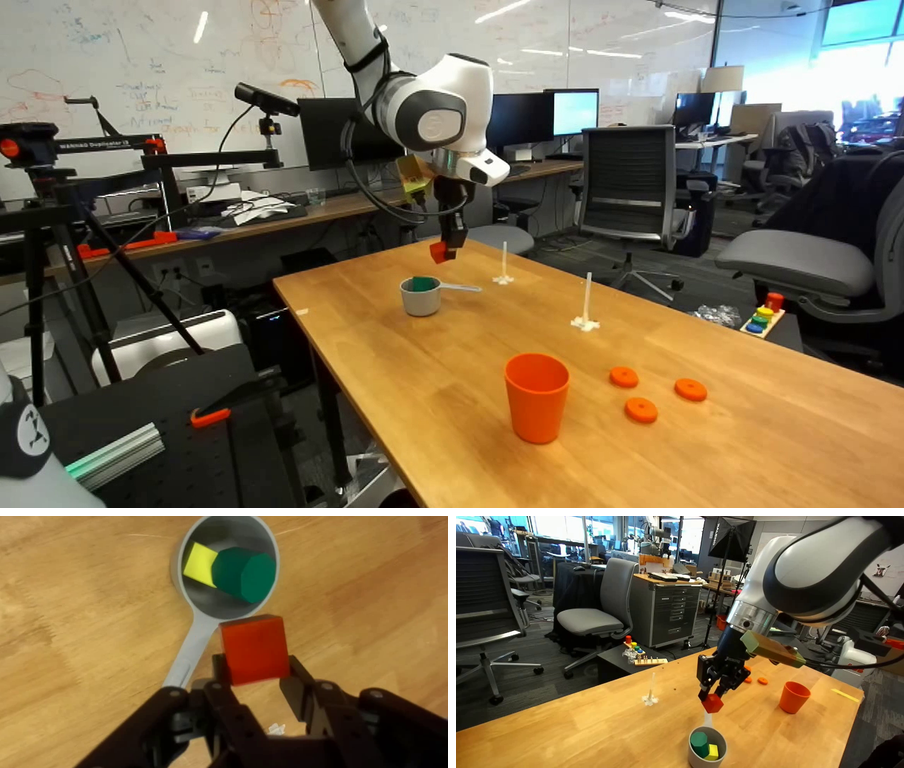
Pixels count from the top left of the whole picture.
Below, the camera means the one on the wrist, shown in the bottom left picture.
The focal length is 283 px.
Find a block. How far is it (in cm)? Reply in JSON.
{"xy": [255, 651], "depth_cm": 15.0}
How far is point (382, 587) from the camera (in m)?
0.353
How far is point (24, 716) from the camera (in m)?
0.255
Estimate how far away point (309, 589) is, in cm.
31.9
